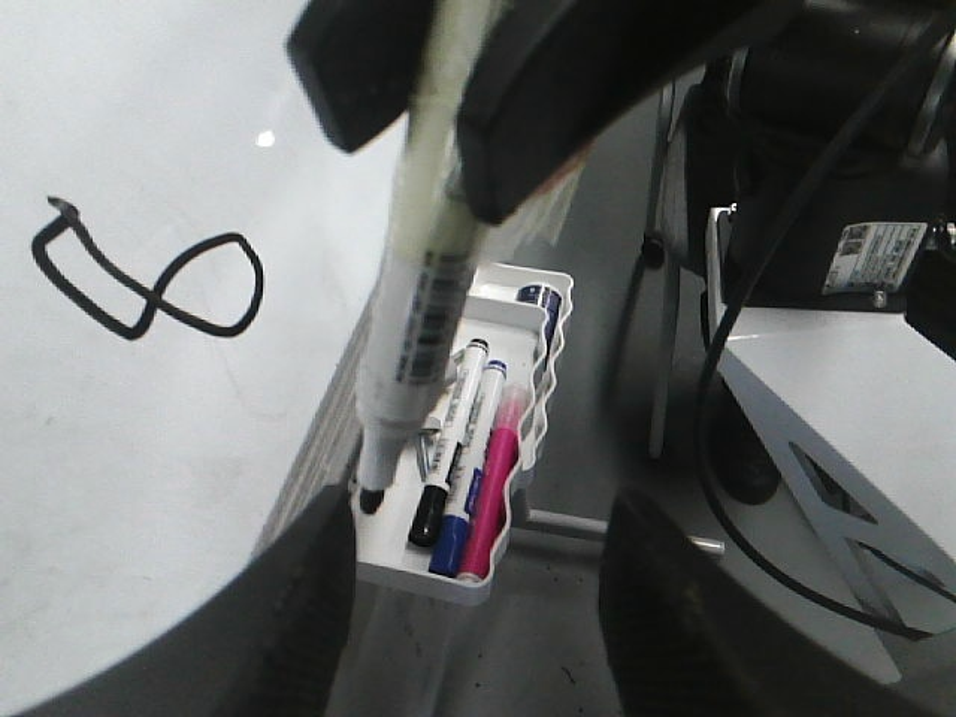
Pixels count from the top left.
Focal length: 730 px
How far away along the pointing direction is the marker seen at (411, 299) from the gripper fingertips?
About 10 millimeters.
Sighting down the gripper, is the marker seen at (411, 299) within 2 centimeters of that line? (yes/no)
No
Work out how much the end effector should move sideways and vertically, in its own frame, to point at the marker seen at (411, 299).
10 millimeters to the left, 36 millimeters up.
